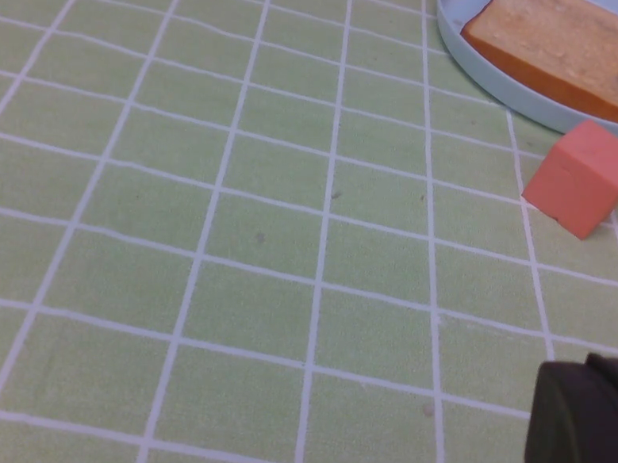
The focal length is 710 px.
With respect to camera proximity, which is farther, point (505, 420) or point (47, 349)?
point (505, 420)

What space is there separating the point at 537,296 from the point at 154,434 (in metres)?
0.168

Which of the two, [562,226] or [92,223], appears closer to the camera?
[92,223]

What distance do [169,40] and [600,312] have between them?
23.8 cm

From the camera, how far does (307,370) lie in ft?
0.811

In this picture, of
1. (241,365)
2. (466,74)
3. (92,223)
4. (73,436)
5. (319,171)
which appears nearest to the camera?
(73,436)

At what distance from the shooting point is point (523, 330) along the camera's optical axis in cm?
28.5

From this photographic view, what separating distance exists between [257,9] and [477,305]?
8.36 inches

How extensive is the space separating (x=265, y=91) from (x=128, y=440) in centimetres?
19.1

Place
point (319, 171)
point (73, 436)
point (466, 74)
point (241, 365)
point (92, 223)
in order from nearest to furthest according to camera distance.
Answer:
point (73, 436) < point (241, 365) < point (92, 223) < point (319, 171) < point (466, 74)

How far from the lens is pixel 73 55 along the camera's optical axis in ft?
1.090

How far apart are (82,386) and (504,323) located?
6.34 inches

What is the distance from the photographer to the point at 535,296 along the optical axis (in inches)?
11.80

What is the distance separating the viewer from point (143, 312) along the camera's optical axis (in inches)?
9.70

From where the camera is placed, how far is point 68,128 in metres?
0.299

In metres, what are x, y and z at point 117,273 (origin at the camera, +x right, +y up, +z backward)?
(-0.068, -0.015, -0.255)

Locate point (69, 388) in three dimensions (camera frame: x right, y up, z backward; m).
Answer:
(-0.074, -0.049, -0.221)

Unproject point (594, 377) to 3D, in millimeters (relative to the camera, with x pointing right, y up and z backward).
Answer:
(42, -22, -106)

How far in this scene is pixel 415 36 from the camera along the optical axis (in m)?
0.422

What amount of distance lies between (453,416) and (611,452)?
0.169m

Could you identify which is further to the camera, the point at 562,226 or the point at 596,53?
the point at 596,53

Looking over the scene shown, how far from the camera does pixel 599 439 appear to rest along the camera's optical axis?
88 millimetres

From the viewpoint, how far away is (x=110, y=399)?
0.222 meters
